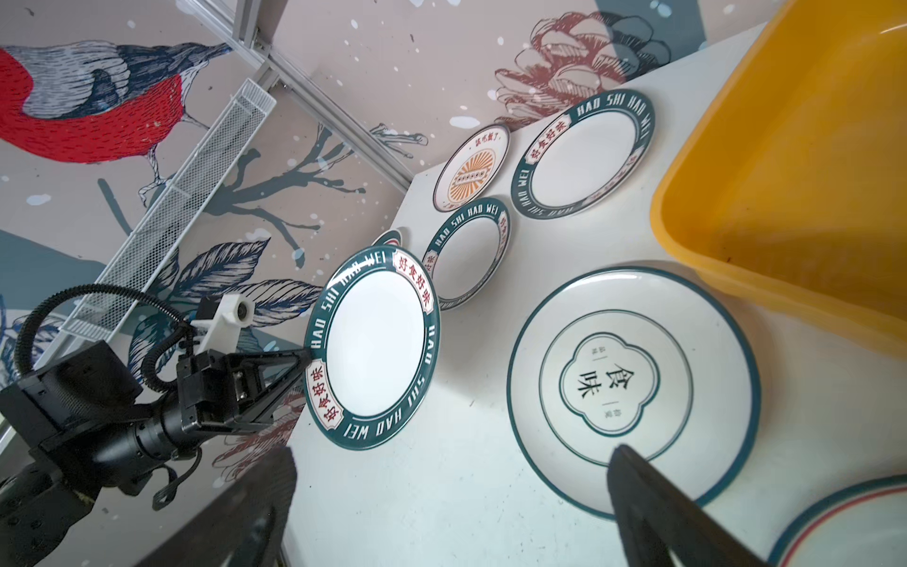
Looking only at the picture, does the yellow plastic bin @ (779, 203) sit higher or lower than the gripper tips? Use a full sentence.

The yellow plastic bin @ (779, 203) is higher in the picture.

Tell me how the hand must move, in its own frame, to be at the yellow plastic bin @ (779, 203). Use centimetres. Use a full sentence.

Relative to the jaws and in their own frame, the yellow plastic bin is 24.2 centimeters to the right, 2.9 centimeters up and 16.6 centimeters forward.

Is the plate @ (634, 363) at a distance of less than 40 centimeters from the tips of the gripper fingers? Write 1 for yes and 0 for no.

1

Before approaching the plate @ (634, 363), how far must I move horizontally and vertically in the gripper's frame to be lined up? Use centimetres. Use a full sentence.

The alignment correction needed for the plate @ (634, 363) in gripper coordinates is 14.8 centimeters to the right and 8.3 centimeters down.

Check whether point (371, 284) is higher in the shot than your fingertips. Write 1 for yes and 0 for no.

1.

